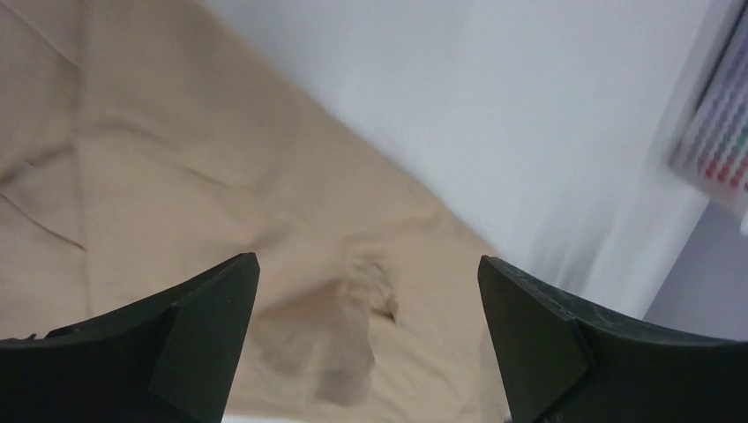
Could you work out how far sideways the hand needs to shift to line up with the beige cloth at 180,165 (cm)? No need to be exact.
10 cm left.
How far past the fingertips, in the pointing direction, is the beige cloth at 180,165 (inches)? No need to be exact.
Around 3 in.
